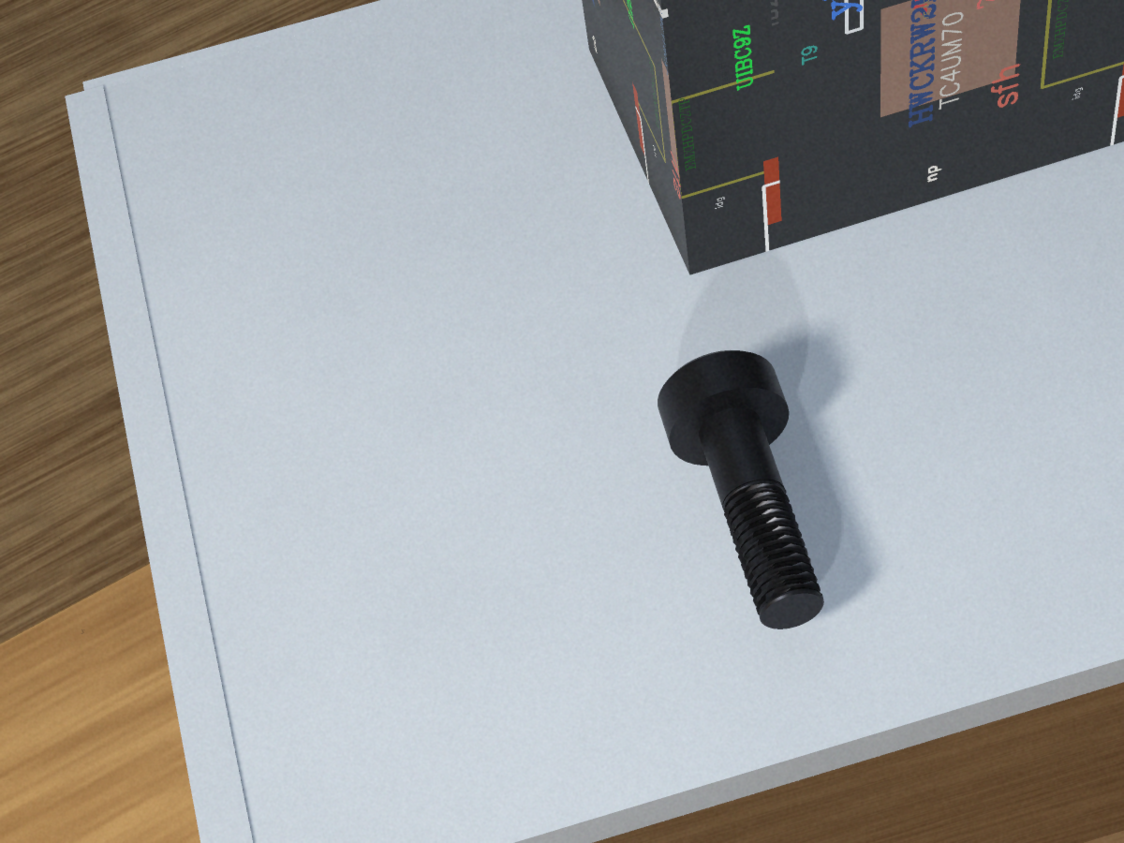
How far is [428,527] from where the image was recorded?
0.402 m

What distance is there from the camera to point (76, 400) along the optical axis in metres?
2.013

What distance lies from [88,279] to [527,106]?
1702 mm

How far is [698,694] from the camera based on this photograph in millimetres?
375

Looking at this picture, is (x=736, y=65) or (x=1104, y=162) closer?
(x=736, y=65)

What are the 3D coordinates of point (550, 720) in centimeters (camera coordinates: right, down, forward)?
(-0.2, 5.2, 37.5)

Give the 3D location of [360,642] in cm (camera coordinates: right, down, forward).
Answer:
(-3.7, 4.0, 38.9)

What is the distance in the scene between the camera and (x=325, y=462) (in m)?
0.414

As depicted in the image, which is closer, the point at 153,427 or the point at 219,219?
the point at 153,427

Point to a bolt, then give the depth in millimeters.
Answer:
(734,441), 384 millimeters

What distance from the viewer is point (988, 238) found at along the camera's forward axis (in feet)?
1.401

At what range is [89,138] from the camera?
0.472m

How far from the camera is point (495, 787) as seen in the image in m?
0.369

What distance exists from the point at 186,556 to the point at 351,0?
6.408ft

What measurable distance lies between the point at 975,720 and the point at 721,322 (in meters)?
0.096

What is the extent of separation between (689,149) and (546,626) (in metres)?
0.093

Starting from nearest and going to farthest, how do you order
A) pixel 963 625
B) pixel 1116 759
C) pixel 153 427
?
pixel 963 625 → pixel 153 427 → pixel 1116 759

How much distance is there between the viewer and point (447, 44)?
18.79 inches
